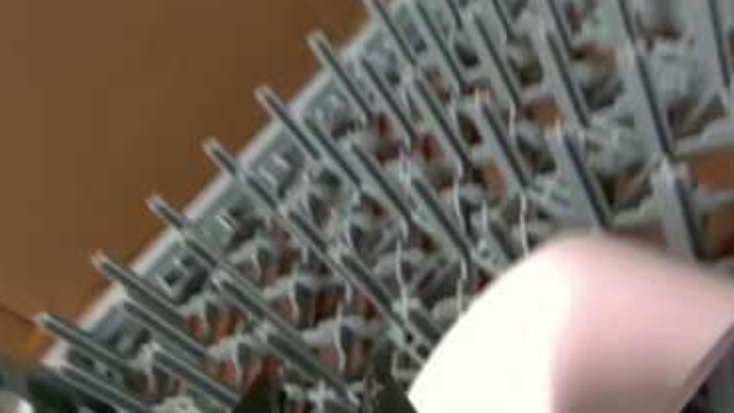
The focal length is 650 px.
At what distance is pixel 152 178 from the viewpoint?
552 mm

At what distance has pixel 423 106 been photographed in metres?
0.398

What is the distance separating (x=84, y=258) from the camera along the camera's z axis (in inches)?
21.70

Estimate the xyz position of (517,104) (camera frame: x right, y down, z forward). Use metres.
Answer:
(0.099, -0.068, 0.438)

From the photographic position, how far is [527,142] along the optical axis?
15.92 inches

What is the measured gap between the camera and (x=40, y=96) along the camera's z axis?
0.474 m

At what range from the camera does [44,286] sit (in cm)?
54.3

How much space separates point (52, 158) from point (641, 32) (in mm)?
441

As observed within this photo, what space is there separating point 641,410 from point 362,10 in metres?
0.503

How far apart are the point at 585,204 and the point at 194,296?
0.292 metres

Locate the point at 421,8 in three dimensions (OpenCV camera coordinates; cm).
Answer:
(3.7, -13.6, 44.8)

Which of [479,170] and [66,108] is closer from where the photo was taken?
[479,170]

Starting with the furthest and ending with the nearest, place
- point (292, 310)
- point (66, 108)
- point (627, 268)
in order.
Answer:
point (66, 108) → point (292, 310) → point (627, 268)

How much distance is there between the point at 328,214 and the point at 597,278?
1.027ft

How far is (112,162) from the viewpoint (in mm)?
527

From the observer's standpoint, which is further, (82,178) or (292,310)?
(82,178)

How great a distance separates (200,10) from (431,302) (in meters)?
0.302

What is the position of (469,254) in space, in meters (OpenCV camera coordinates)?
(0.058, 0.027, 0.383)

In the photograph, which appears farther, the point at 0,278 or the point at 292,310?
the point at 0,278

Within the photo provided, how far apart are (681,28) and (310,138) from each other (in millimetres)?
249

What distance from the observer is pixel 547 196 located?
38.4 cm

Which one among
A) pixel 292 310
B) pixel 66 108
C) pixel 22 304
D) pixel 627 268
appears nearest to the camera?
pixel 627 268

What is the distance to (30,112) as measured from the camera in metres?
0.476
